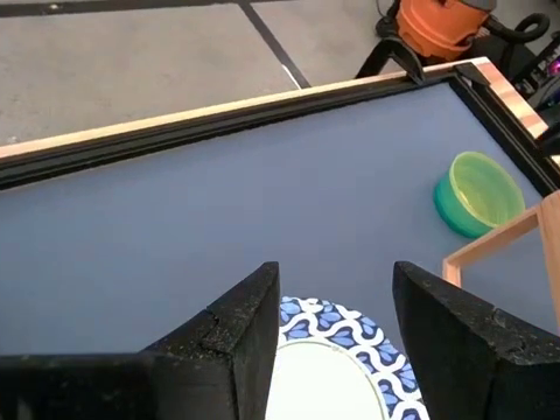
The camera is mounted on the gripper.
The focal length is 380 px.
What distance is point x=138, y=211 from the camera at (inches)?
~14.9 in
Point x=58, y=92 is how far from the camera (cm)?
~144.2 cm
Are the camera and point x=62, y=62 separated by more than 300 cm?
no
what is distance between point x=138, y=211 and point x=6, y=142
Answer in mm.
~1189 mm
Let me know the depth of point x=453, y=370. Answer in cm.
~7.1 cm
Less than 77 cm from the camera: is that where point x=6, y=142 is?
no
